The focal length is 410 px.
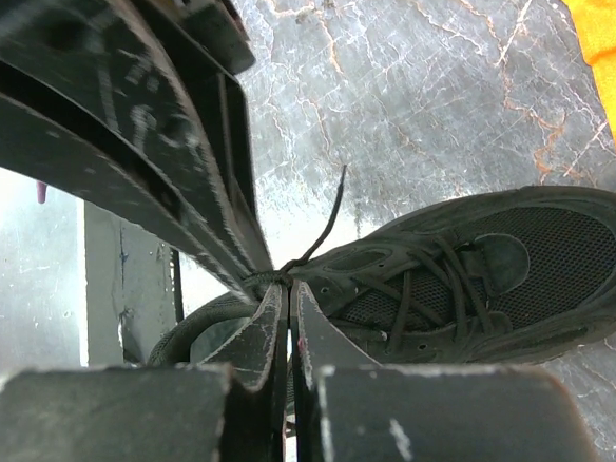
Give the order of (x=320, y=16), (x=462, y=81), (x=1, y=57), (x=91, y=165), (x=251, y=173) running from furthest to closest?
(x=320, y=16) → (x=462, y=81) → (x=251, y=173) → (x=91, y=165) → (x=1, y=57)

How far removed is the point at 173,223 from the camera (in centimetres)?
11.9

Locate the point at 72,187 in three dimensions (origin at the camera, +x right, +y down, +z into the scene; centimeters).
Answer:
(-5.9, -1.1, 10.2)

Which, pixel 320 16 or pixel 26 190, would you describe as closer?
pixel 320 16

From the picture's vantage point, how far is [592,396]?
22.8 centimetres

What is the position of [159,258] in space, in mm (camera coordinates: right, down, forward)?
(-140, 26, 384)

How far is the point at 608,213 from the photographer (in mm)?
191

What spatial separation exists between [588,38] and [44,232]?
1.755ft

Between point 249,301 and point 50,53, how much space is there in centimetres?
10.4

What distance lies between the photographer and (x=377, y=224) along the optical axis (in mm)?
300

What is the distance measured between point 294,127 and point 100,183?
259 mm

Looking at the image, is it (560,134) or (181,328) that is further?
(560,134)

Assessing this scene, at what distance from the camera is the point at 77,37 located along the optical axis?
6.9cm

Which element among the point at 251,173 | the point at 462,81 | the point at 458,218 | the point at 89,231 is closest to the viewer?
the point at 251,173

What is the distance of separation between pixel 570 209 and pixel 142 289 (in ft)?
1.127

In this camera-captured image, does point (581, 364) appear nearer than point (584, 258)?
No

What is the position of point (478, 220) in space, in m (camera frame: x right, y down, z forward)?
(0.086, -0.005, 0.210)

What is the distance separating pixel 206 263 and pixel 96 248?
344mm

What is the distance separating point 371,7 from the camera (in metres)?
0.338

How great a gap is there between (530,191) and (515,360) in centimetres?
8.8

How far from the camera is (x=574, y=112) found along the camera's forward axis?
0.850 feet

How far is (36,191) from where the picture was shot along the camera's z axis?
1.602ft

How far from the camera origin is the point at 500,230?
198 millimetres
